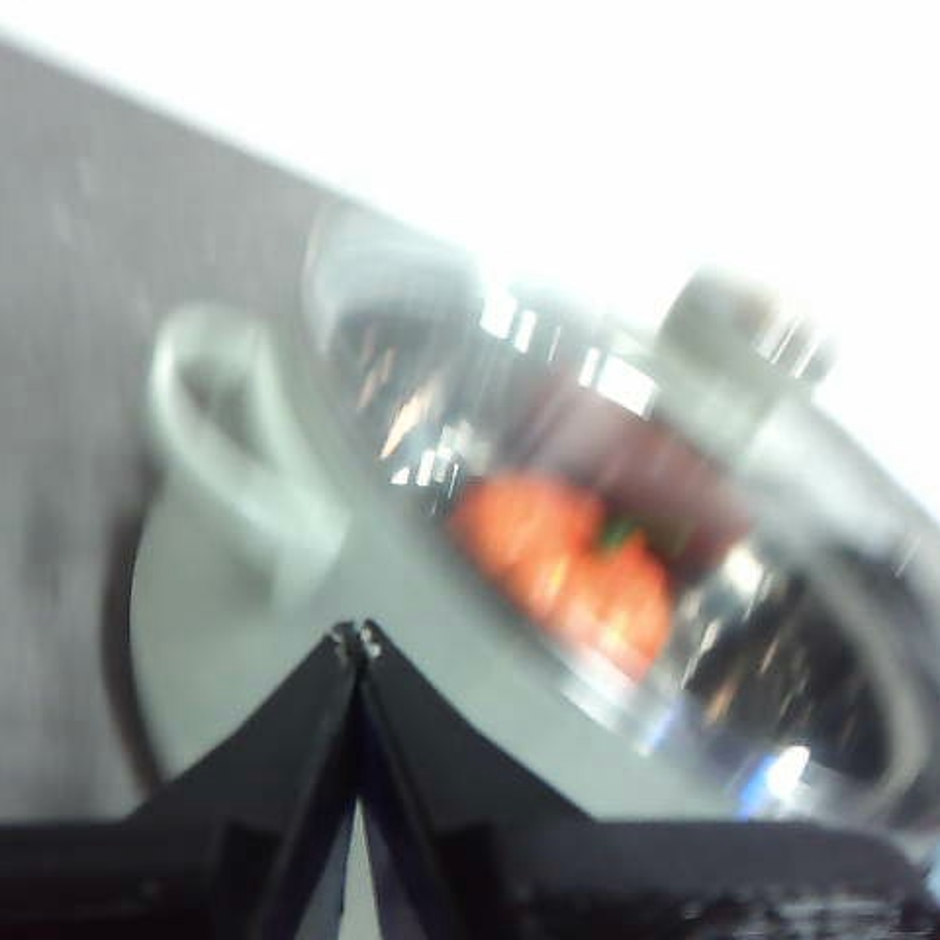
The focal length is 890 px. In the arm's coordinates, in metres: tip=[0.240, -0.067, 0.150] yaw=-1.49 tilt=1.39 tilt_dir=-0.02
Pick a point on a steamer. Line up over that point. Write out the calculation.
Steamer: at (245, 649)
Going straight down, the gripper lands: below the image
Gap right in the image ≈ 0.007 m
Gap up in the image ≈ 0.070 m
Image right, in the arm's axes = (cos(yaw), sin(yaw)) = (cos(-1.49), sin(-1.49)) = (0.081, -0.997)
Image up, in the arm's axes = (-sin(yaw), cos(yaw)) = (0.997, 0.081)
Move = gap right × image right + gap up × image up = 0.007 × (0.081, -0.997) + 0.070 × (0.997, 0.081) = (0.070, -0.001) m
Target = tip + move = (0.240, -0.067) + (0.070, -0.001) = (0.310, -0.068) m
Length of the move = √(0.070² + (-0.001)²) = 0.070 m
Lined up before the move (within 0.02 m)? 0.070 ≥ 0.02, so no
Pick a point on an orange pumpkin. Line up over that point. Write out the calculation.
Orange pumpkin: at (566, 564)
Going straight down, the gripper lands: below the image
Gap right in the image ≈ 0.101 m
Gap up in the image ≈ 0.129 m
Image right, in the arm's axes = (cos(yaw), sin(yaw)) = (cos(-1.49), sin(-1.49)) = (0.081, -0.997)
Image up, in the arm's axes = (-sin(yaw), cos(yaw)) = (0.997, 0.081)
Move = gap right × image right + gap up × image up = 0.101 × (0.081, -0.997) + 0.129 × (0.997, 0.081) = (0.137, -0.090) m
Target = tip + move = (0.240, -0.067) + (0.137, -0.090) = (0.377, -0.157) m
Length of the move = √(0.137² + (-0.090)²) = 0.164 m
Lined up before the move (within 0.02 m)? 0.164 ≥ 0.02, so no
